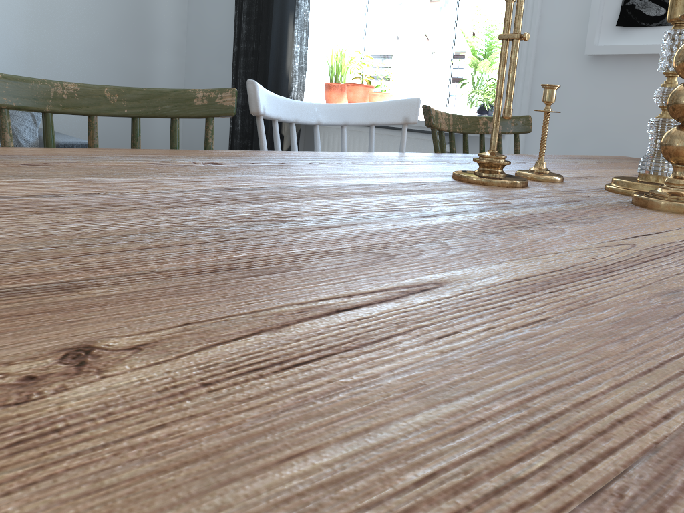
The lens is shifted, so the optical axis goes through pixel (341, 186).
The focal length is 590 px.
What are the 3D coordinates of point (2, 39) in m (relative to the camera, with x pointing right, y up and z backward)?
(-2.30, 0.99, -3.98)

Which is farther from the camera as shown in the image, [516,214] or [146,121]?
[146,121]

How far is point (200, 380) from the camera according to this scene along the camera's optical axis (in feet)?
0.66

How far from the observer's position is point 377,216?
1.77ft

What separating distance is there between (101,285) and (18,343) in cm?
7

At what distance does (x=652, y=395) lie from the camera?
0.21m

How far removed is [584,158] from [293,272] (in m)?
1.51

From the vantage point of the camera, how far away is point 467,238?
473 mm

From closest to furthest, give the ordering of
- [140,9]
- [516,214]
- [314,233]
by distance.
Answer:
[314,233]
[516,214]
[140,9]

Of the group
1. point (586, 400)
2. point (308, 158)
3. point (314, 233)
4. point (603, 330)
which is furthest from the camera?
point (308, 158)

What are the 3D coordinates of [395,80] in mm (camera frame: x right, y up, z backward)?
(308, 614, -3409)

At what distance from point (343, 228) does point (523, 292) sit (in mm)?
174

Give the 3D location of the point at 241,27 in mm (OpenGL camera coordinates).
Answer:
(-655, 1038, -3831)

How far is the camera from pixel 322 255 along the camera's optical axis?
1.26 ft

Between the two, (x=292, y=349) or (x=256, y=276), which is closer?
(x=292, y=349)

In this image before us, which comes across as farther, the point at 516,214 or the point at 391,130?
the point at 391,130

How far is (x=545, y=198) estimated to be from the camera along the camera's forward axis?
77 centimetres

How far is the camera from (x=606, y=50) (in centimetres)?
217

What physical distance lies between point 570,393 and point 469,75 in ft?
10.5

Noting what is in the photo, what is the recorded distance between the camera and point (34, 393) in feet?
0.61

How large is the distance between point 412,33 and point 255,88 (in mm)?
2714

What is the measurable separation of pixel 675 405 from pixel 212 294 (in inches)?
7.9

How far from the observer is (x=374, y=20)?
3842mm
